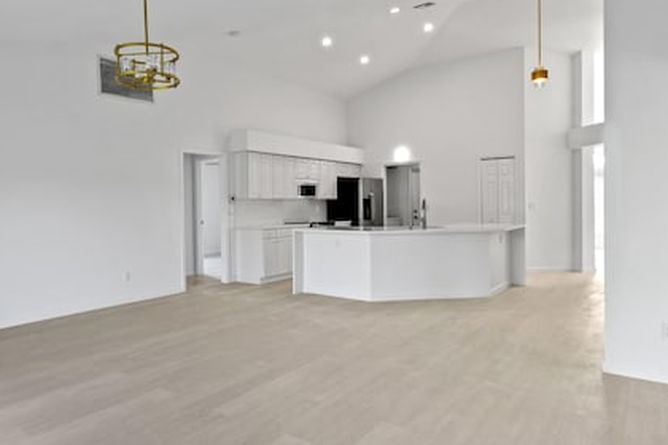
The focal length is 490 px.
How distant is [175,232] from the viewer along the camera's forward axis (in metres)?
6.97

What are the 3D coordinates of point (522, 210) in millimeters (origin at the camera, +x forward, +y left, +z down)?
(8895, -3231, -214)

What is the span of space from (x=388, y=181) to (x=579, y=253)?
3.79 meters

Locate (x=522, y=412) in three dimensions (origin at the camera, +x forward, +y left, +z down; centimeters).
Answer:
(312, -112, 115)

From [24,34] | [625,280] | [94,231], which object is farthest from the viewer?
[94,231]

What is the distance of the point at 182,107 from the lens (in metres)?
7.00

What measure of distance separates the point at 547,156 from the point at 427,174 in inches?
83.1

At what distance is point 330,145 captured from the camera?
31.2ft

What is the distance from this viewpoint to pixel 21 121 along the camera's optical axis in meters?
5.15

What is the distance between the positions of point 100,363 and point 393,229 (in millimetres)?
3975

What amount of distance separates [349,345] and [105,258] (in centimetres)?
354

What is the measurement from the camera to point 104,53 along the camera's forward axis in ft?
19.5

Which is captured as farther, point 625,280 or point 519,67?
point 519,67

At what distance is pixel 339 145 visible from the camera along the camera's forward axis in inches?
402

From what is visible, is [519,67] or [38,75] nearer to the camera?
[38,75]

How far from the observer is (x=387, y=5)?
5.83 meters

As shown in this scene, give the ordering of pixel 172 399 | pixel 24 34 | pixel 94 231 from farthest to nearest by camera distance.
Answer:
1. pixel 94 231
2. pixel 24 34
3. pixel 172 399

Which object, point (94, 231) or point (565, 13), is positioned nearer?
point (94, 231)

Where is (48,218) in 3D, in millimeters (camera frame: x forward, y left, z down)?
(5428, 3351, -46)

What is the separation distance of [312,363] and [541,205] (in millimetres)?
6590

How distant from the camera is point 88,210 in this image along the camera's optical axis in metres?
5.84

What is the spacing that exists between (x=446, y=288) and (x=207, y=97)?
447cm

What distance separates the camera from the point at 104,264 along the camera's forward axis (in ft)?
19.8
